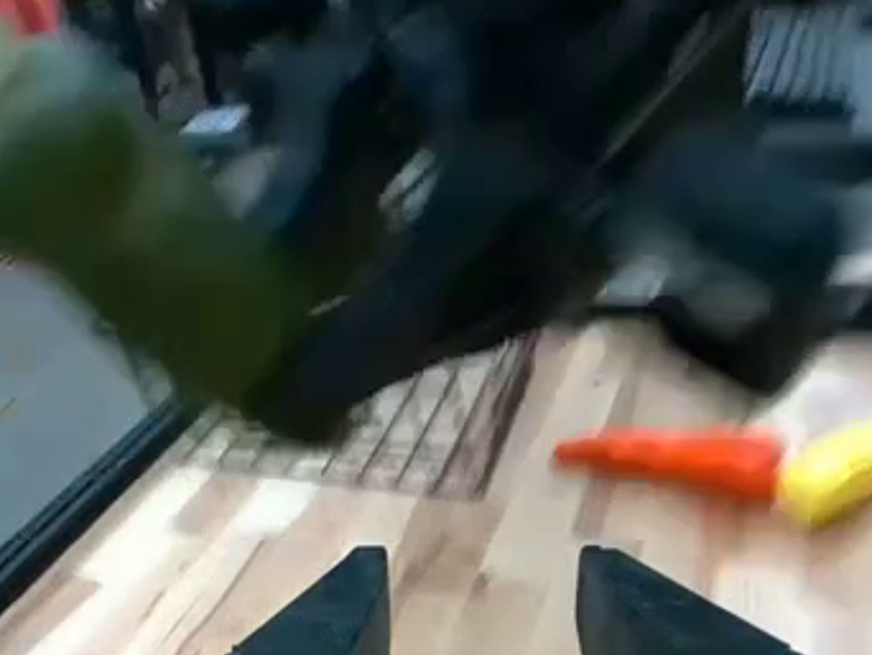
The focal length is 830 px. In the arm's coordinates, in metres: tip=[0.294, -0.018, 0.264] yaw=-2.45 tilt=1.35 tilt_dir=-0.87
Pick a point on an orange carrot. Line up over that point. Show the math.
Orange carrot: at (722, 462)
Spot straight below the gripper: below the image
Offset right in the image ≈ 0.167 m
Offset up in the image ≈ 0.335 m
Image right, in the arm's axes = (cos(yaw), sin(yaw)) = (cos(-2.45), sin(-2.45)) = (-0.770, -0.638)
Image up, in the arm's axes = (-sin(yaw), cos(yaw)) = (0.638, -0.770)
Move = offset right * image right + offset up * image up = 0.167 * (-0.770, -0.638) + 0.335 * (0.638, -0.770) = (0.085, -0.364) m
Target = tip + move = (0.294, -0.018) + (0.085, -0.364) = (0.379, -0.382) m
Length of the move = sqrt(0.085^2 + (-0.364)^2) = 0.374 m
Lined up to begin with (within 0.02 m)? 0.374 >= 0.02, so no
